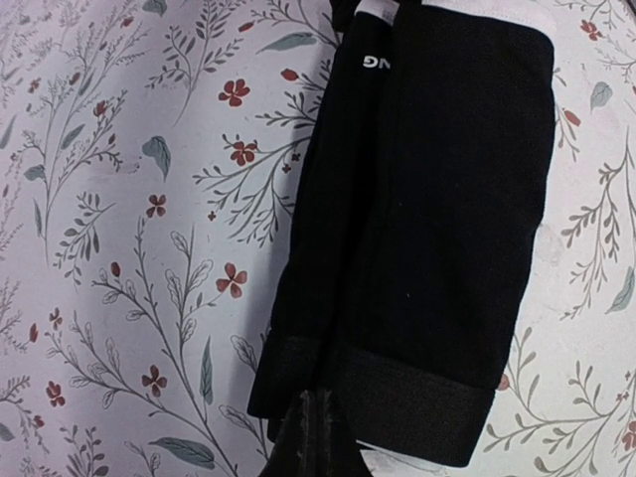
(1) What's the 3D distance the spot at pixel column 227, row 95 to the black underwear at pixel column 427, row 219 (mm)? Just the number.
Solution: 116
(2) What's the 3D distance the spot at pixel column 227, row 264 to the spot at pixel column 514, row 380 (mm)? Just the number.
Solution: 131
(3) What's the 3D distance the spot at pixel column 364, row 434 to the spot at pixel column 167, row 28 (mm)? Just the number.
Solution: 241
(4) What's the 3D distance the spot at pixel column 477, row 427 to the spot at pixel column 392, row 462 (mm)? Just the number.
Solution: 42
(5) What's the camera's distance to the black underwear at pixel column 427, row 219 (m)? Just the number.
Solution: 0.109
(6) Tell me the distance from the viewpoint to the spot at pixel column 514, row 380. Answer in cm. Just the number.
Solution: 11.5
